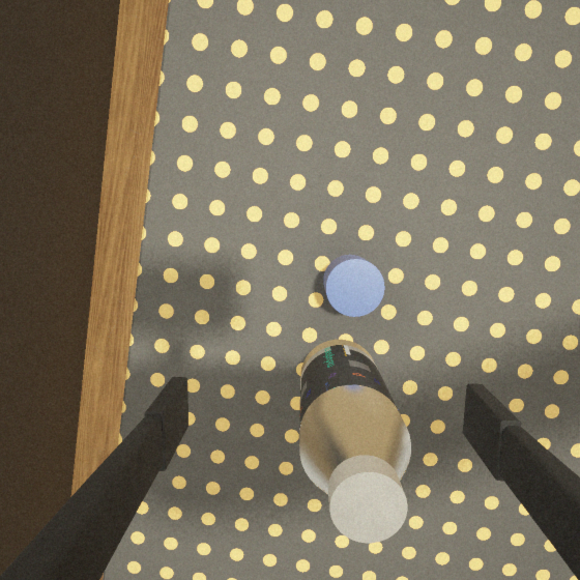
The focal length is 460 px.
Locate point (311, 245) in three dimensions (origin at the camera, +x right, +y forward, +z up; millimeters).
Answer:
(15, 315, 30)

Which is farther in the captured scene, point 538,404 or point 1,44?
point 1,44

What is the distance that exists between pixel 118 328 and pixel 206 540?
2.741ft

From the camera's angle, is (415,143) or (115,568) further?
(115,568)

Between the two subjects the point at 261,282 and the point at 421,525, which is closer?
the point at 261,282

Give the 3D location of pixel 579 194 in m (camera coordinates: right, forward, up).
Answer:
(0.192, 0.305, 0.063)

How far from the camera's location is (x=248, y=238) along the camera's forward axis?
1.036 ft

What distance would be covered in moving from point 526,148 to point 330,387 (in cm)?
20.6

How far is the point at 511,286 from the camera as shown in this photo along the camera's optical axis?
1.036ft

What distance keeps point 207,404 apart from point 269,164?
17.5 centimetres

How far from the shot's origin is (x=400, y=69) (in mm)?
297

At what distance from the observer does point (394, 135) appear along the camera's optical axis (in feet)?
0.993

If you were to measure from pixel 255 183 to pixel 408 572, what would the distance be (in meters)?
0.310

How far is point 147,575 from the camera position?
1.172ft

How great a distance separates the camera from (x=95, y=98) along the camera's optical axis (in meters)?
0.959

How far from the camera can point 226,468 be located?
342 mm

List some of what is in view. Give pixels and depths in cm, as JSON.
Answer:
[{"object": "bottle", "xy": [353, 440], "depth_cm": 19.9}, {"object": "cylinder", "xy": [353, 285], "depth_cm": 28.1}]

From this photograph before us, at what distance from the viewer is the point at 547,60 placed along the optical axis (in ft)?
0.962
